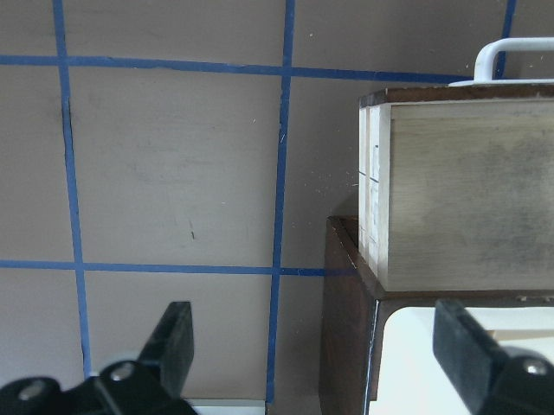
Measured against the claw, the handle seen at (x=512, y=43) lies right.
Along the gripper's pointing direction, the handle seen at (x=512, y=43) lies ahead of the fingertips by 16.6 centimetres.
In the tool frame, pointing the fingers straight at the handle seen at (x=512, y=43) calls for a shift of 15.1 centimetres right and 12.7 centimetres up.
